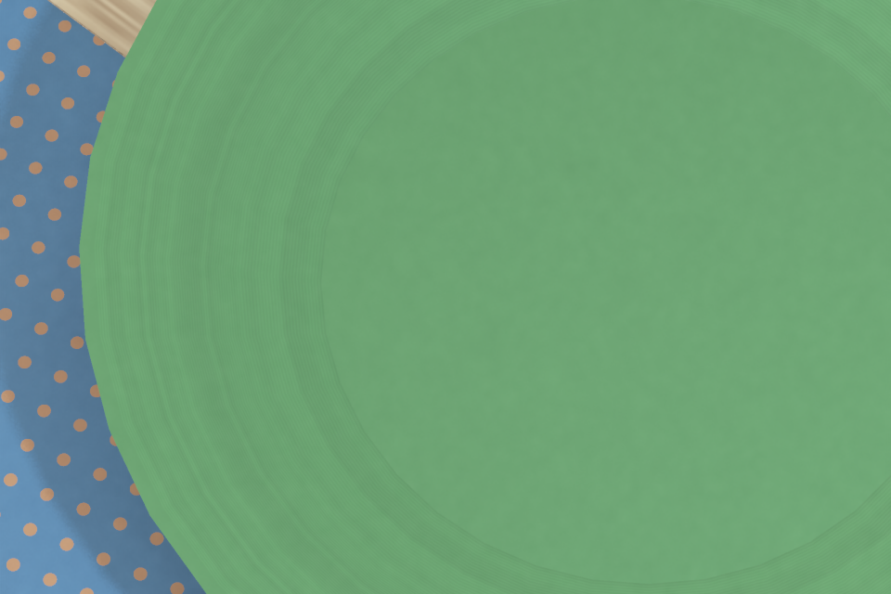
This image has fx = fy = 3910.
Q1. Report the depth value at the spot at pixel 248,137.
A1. Approximately 829 millimeters

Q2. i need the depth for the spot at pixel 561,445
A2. Approximately 812 millimeters

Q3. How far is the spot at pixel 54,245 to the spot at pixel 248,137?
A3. Approximately 47 millimeters

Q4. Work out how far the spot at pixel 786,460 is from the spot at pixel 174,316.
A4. Approximately 131 millimeters

